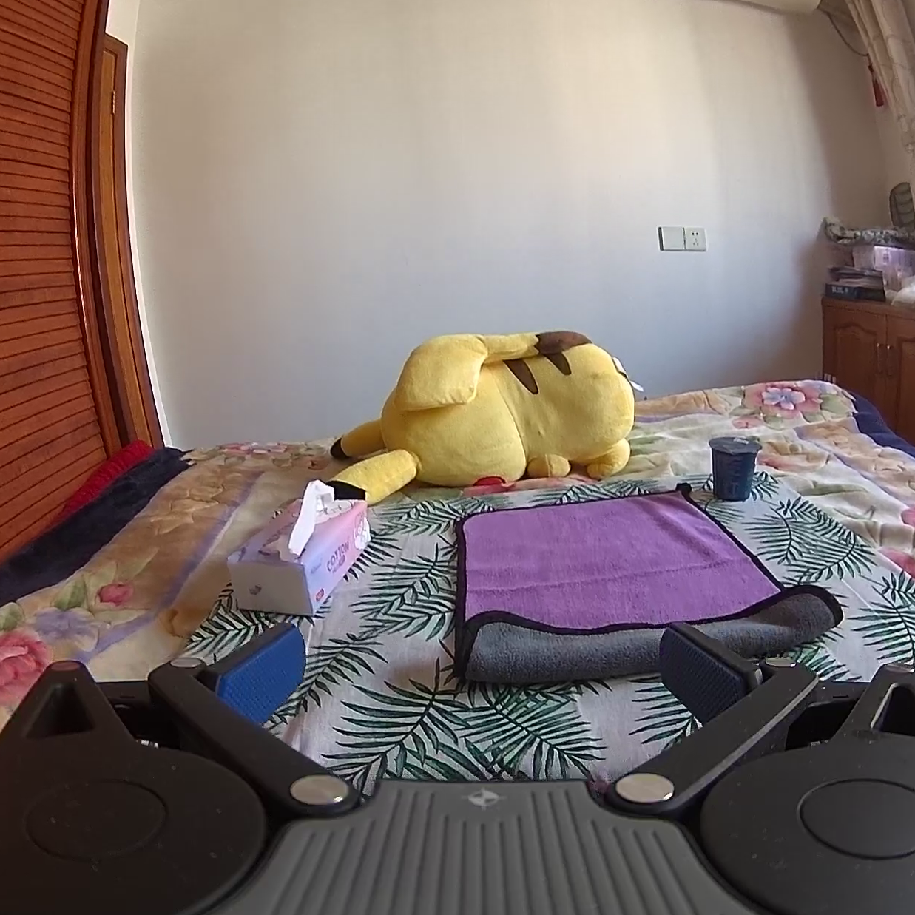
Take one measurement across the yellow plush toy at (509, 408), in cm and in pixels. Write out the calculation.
Physical size ~ 44.2 cm
Edge pixels: (363, 424), (633, 395)
Apparent size = sqrt((633 - 363)**2 + (424 - 395)**2) = 272 px
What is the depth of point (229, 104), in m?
1.37
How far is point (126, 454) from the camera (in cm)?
81.3
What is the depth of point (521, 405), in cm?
78.8
